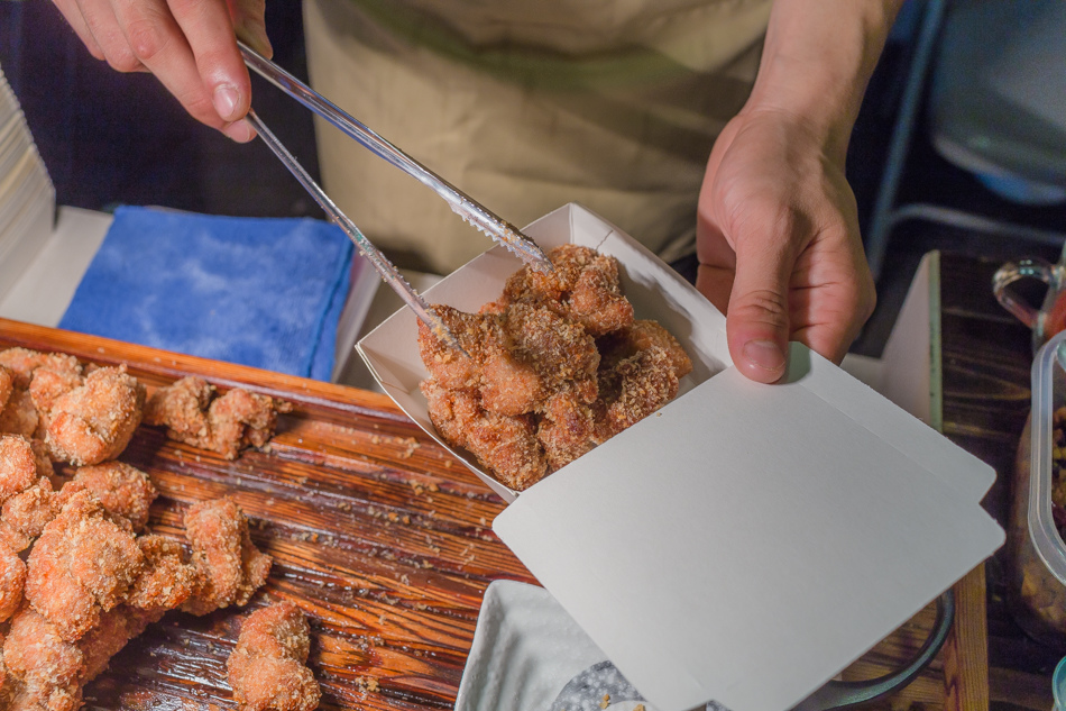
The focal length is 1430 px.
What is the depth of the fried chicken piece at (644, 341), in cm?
65.4
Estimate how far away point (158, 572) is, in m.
0.637
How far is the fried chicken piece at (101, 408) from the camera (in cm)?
69.0
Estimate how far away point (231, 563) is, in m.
0.668
